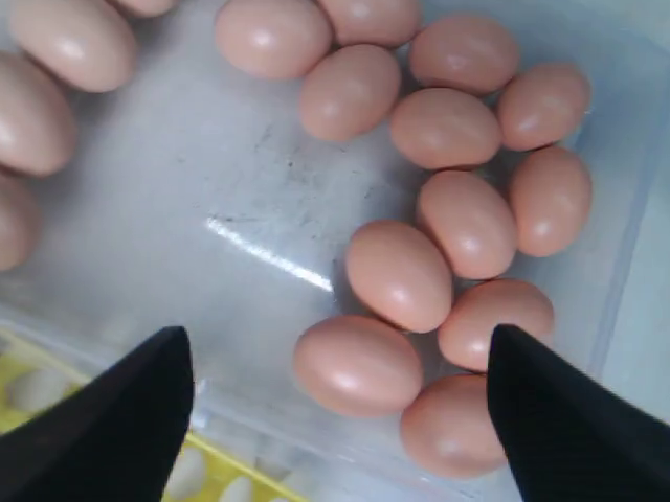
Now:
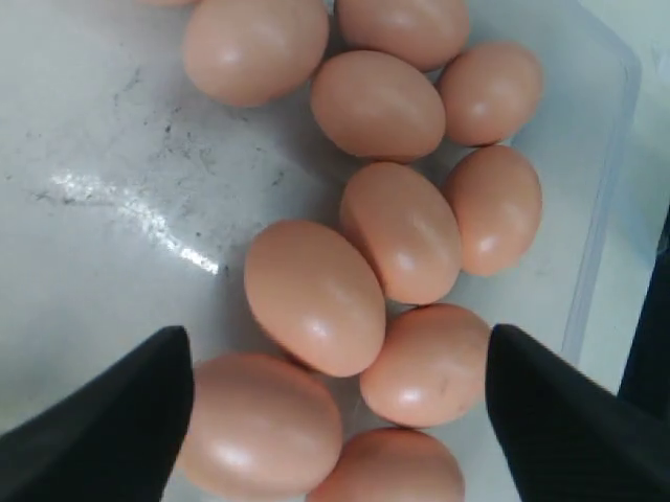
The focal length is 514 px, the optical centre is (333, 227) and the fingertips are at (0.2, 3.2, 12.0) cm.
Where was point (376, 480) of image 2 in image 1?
[448, 405]
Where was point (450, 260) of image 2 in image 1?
[506, 243]
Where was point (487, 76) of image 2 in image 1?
[536, 94]
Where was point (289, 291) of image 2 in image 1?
[376, 270]
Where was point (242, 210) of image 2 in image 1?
[344, 217]
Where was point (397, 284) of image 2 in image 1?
[461, 263]
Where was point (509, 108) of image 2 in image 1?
[557, 117]
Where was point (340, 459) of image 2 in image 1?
[422, 391]
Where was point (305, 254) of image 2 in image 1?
[386, 243]
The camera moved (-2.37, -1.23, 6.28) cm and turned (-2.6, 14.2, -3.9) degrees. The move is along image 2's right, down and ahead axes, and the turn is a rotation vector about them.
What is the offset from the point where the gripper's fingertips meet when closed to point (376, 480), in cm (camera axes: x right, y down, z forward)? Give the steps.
Match in image 1: (448, 405)
Lens distortion: small
With the camera's turn undone = (448, 405) rotated by (2.6, -14.2, 3.9) degrees = (307, 379)
Disparity in y = 379 - 480 = -101 px
Pixels from centre = 379 - 227 = 152 px
Depth = (focal length * move down - pixels from centre * move ahead) / disparity = (514 * (-1.23) - 152 * 6.28) / (-101) = (-632.22 - 954.56) / (-101) = -1586.78 / (-101) = 15.7 cm
Right of the camera = (x - centre x) * depth / focal length = (376 - 333) * 15.7 / 514 = 1.3 cm
Down from the camera = (y - centre y) * depth / focal length = (480 - 227) * 15.7 / 514 = 7.7 cm
Offset = (right, down, depth) - fingertips = (1.3, 7.7, 15.7) - (0.2, 3.2, 12.0) = (1.1, 4.5, 3.7) cm
If I closed now, would that point be between the fingertips? no
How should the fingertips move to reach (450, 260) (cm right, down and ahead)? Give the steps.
Match in image 1: (506, 243)
Lens distortion: small
With the camera's turn undone = (506, 243) rotated by (2.6, -14.2, 3.9) degrees = (372, 226)
Disparity in x = 372 - 450 = -78 px
Pixels from centre = 372 - 333 = 39 px
Depth = (focal length * move right - pixels from centre * move ahead) / disparity = (514 * (-2.37) - 39 * 6.28) / (-78) = (-1218.18 - 244.92) / (-78) = -1463.1 / (-78) = 18.8 cm
Right of the camera = (x - centre x) * depth / focal length = (450 - 333) * 18.8 / 514 = 4.3 cm
Down from the camera = (y - centre y) * depth / focal length = (260 - 227) * 18.8 / 514 = 1.2 cm
Offset = (right, down, depth) - fingertips = (4.3, 1.2, 18.8) - (0.2, 3.2, 12.0) = (4.1, -2.0, 6.8) cm
If I closed now, would that point be between the fingertips? no
